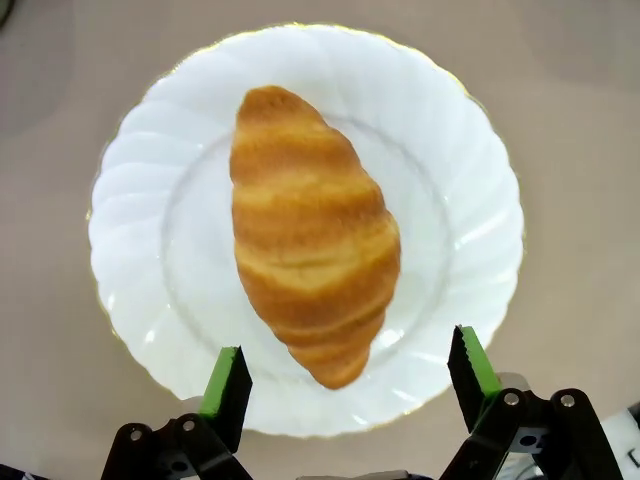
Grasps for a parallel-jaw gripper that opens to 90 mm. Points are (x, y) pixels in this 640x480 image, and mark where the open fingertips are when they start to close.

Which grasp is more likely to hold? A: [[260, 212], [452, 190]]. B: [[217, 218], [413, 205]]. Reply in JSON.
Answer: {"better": "B", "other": "finger_hits_object"}

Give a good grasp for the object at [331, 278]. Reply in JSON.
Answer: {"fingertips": [[217, 261], [416, 254]]}

